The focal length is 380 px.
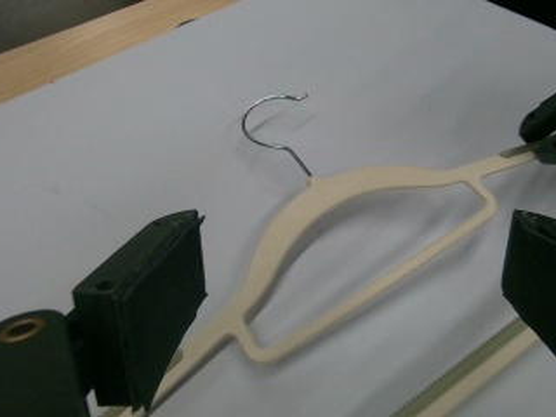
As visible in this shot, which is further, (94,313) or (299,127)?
(299,127)

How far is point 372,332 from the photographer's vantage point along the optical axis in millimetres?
186

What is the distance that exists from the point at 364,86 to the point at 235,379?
9.20 inches

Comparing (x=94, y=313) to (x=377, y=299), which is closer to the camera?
(x=94, y=313)

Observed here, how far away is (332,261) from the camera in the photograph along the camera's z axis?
0.686 feet

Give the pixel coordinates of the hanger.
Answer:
(362, 186)

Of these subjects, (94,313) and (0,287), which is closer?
(94,313)

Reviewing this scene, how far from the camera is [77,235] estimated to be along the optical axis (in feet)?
0.72

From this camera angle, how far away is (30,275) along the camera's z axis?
0.21 m

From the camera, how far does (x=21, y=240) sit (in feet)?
0.71

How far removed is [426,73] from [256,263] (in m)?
0.23

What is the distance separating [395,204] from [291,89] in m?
0.13

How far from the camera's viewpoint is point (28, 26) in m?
1.42

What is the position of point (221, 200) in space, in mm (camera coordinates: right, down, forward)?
(-34, -5, 233)

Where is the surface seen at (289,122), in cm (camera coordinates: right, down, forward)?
(0.9, -6.2, 27.4)

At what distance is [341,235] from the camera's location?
0.22 m

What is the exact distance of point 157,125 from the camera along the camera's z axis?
0.886ft

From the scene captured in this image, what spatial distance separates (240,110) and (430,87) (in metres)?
0.15
